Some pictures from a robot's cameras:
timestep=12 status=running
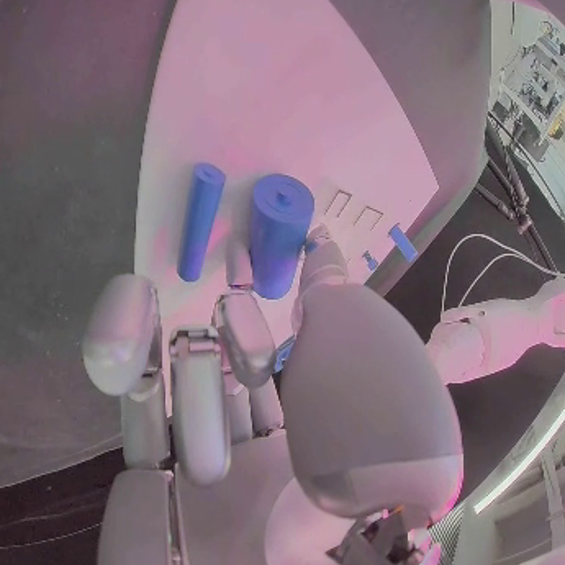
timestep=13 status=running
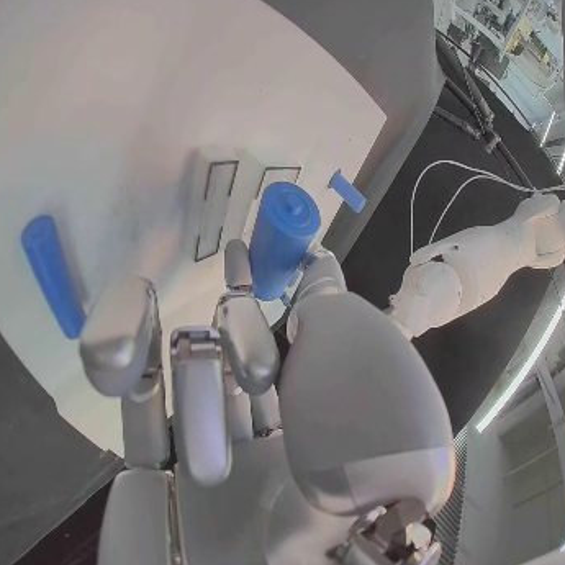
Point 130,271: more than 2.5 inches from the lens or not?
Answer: yes
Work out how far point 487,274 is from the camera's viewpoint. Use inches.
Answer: approximately 10.7 inches
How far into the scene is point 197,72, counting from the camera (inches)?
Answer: approximately 3.0 inches
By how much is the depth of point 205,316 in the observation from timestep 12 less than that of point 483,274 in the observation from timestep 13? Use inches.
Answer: 4.0 inches
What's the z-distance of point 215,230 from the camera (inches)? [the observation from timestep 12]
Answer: approximately 4.8 inches
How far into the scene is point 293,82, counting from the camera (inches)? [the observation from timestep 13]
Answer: approximately 4.7 inches
